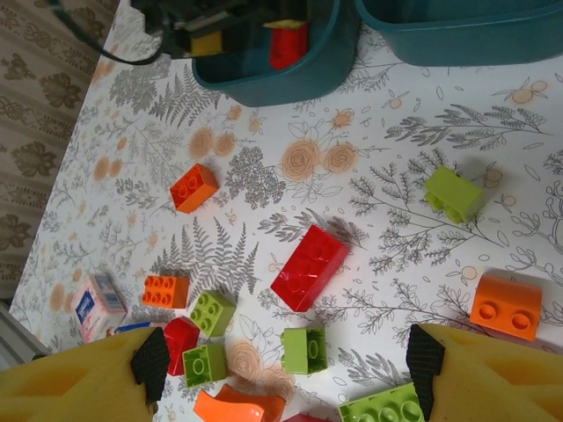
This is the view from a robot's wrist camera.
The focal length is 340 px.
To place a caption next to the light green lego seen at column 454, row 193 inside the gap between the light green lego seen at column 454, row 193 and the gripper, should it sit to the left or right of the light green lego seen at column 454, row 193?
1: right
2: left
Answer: 2
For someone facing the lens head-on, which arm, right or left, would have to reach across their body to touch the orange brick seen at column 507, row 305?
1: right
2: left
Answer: 1
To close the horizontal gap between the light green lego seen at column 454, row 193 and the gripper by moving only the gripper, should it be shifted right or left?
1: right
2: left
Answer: 1
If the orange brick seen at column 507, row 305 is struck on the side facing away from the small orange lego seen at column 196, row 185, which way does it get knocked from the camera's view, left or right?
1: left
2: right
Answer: 1
